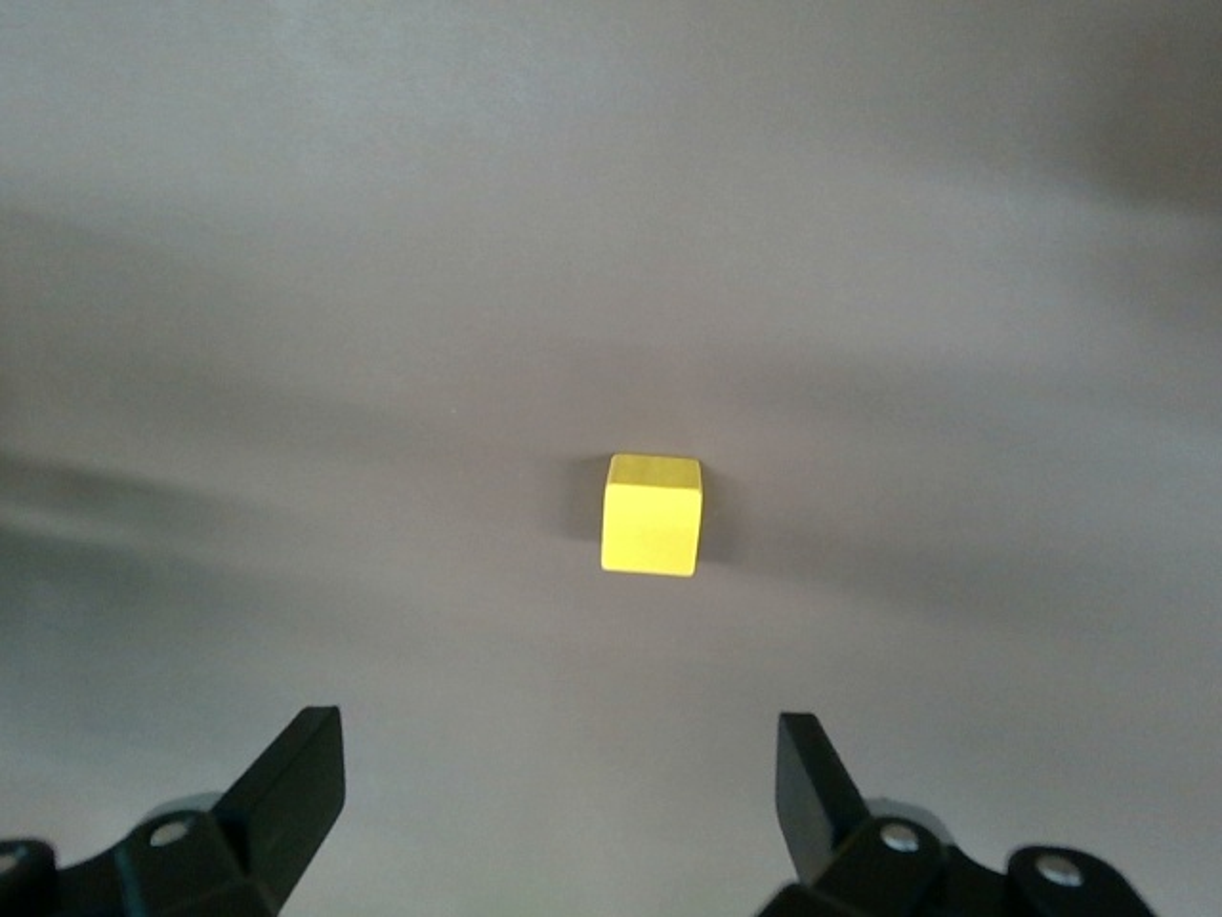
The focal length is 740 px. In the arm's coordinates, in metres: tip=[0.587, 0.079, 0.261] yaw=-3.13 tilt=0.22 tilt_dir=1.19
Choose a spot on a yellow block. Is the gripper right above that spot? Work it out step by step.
Yellow block: at (655, 491)
Spot straight below the gripper: (630, 422)
Gap right in the image: about 0.015 m
Gap up in the image: about -0.023 m
Image right, in the arm's axes = (cos(yaw), sin(yaw)) = (cos(-3.13), sin(-3.13)) = (-1.000, -0.012)
Image up, in the arm's axes = (-sin(yaw), cos(yaw)) = (0.012, -1.000)
Move = gap right * image right + gap up * image up = 0.015 * (-1.000, -0.012) + (-0.023) * (0.012, -1.000) = (-0.015, 0.023) m
Target = tip + move = (0.587, 0.079) + (-0.015, 0.023) = (0.572, 0.102) m
Distance to move = sqrt((-0.015)^2 + 0.023^2) = 0.027 m
Lined up (within 0.02 m)? 0.027 >= 0.02, so no
